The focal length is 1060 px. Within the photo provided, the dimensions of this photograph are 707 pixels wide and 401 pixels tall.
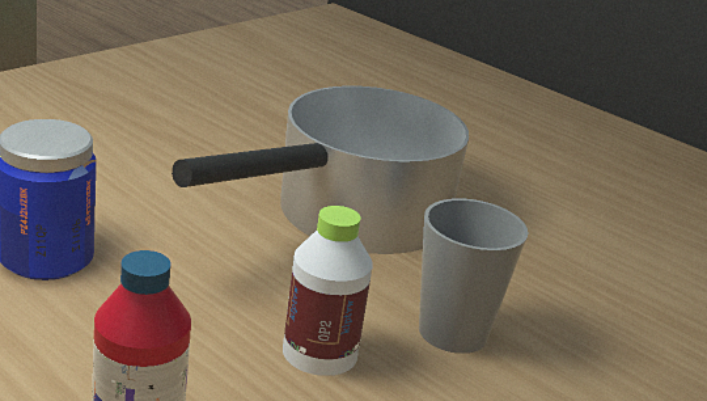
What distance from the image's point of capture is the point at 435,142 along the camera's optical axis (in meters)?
1.056

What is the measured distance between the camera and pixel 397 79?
1.363m

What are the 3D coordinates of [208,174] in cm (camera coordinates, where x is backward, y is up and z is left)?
(-80.9, 2.0, 11.1)

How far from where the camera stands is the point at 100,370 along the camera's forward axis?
0.653 meters

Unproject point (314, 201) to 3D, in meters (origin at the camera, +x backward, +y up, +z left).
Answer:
(-0.956, -0.001, 0.035)

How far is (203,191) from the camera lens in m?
1.023

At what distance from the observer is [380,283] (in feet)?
3.013

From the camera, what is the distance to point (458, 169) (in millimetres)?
977

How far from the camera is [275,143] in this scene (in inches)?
44.98

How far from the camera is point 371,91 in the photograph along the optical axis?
106.4 centimetres

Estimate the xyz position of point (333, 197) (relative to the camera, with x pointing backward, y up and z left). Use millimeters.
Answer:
(-943, 3, 18)

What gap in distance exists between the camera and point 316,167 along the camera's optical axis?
0.925 m
